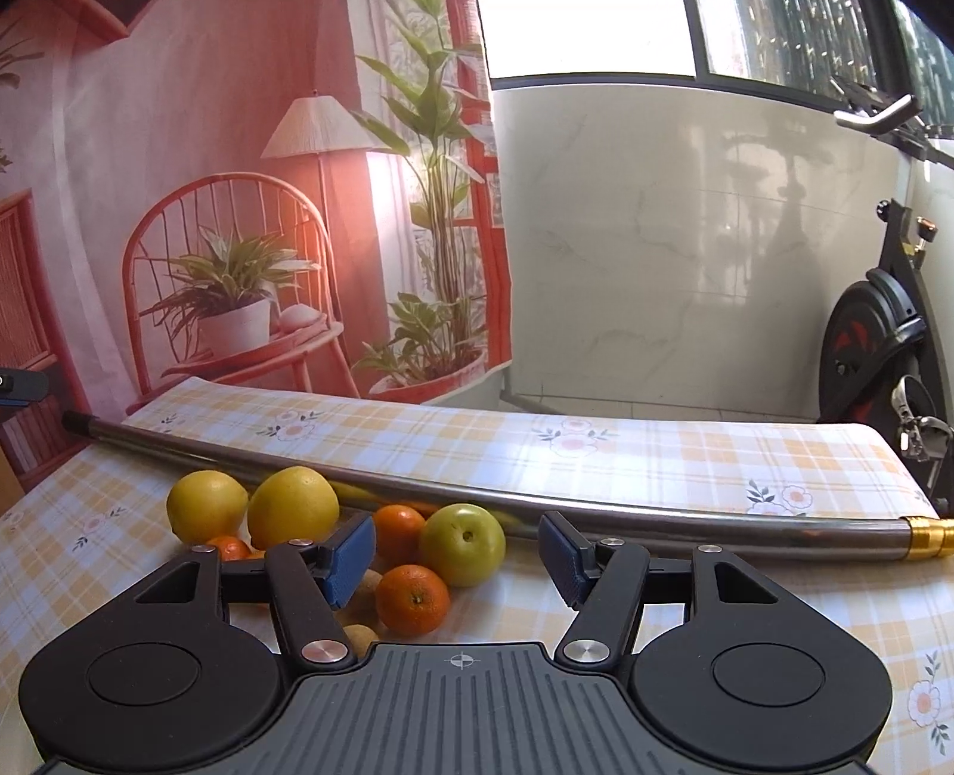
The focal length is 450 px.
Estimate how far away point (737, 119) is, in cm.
83.0
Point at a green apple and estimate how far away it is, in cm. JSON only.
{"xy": [462, 544], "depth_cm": 22.4}
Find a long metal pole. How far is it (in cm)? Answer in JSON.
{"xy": [537, 498], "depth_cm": 26.0}
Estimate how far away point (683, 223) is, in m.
1.043
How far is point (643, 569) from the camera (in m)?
0.081
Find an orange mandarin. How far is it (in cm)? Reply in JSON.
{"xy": [413, 598], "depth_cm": 20.4}
